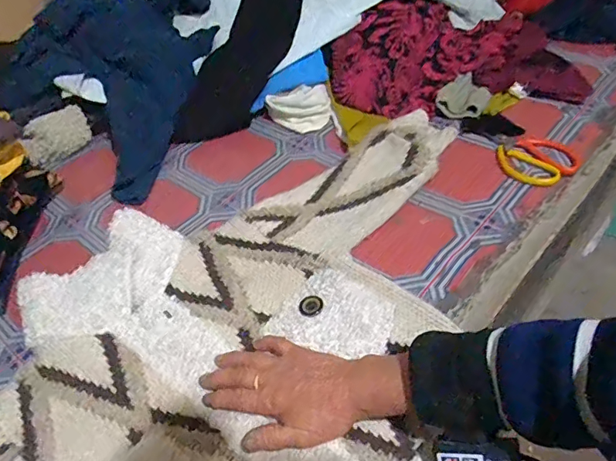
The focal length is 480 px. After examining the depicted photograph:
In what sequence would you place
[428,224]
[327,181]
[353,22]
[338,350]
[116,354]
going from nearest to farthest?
[338,350]
[116,354]
[428,224]
[327,181]
[353,22]

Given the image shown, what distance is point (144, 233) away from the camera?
24.42 inches

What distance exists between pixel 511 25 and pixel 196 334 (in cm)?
80.2

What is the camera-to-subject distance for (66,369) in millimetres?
531

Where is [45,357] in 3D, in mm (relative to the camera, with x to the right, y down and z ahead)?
(-287, 141, 533)

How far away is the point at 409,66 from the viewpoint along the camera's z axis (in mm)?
842

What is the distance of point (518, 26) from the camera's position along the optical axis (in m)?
0.896

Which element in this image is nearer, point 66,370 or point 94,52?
point 66,370

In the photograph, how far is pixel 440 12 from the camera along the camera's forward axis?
87.9 cm

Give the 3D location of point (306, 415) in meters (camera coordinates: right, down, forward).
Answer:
(-0.001, 0.170, 0.429)

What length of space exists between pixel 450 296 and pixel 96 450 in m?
0.401

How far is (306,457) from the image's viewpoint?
41.8 centimetres

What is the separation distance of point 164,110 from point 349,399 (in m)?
0.663

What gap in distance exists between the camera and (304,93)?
84.4cm

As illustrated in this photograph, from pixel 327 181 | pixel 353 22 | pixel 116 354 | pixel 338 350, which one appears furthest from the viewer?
pixel 353 22

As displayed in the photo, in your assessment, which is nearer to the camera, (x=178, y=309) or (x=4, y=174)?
(x=178, y=309)

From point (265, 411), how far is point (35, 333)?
286 millimetres

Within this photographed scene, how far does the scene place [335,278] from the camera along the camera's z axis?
54.6cm

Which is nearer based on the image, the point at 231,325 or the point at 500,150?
the point at 231,325

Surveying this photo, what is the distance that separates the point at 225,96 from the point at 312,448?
2.185 feet

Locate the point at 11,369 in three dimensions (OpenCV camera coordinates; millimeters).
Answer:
(-346, 164, 571)

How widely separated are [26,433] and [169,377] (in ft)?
0.468

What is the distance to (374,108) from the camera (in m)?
0.824
